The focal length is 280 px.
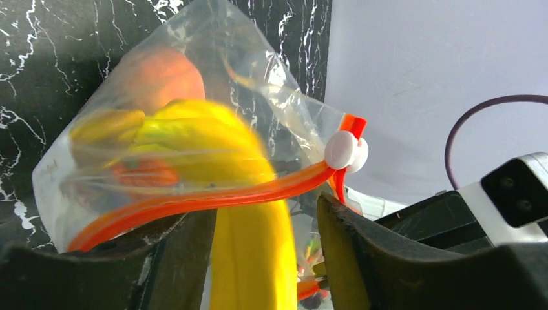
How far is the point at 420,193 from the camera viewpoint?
749 mm

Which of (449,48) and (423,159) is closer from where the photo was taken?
(449,48)

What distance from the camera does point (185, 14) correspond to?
339 mm

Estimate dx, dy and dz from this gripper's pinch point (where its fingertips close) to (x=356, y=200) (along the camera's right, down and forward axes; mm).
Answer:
(177, 67, 409)

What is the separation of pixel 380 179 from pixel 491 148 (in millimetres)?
267

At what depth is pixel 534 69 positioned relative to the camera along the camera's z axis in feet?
1.835

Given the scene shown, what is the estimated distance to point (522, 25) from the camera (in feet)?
1.806

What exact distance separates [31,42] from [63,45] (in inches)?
0.91

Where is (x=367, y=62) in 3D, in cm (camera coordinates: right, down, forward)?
(25.6, -24.8, 72.3)

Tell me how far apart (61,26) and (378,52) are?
0.668 meters

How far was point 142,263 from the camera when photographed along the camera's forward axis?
65 mm

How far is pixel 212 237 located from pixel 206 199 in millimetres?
28

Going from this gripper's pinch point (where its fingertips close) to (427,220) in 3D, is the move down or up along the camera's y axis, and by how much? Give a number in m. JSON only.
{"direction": "down", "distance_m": 0.027}

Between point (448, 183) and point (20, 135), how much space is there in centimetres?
82.1

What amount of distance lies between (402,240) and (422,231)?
5.57 inches

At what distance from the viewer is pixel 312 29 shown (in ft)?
2.068

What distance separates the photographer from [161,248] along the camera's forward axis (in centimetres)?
7.6

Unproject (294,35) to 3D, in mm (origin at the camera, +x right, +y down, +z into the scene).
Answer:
(52, -250, 571)

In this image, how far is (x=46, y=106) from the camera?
242mm

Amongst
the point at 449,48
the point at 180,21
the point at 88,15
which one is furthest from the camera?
the point at 449,48

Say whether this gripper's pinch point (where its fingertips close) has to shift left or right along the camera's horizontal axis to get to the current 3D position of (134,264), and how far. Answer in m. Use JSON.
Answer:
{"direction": "left", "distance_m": 0.028}

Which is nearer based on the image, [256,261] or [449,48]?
[256,261]

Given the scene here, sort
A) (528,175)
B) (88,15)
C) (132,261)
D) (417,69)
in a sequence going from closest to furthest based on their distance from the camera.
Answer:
(132,261), (528,175), (88,15), (417,69)

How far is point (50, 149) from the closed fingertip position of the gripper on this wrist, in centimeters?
21.5

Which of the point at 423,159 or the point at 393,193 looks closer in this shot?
the point at 423,159

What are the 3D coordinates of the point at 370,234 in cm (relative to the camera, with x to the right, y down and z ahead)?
(3.1, 2.3, 8.4)

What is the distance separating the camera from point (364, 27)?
70.3cm
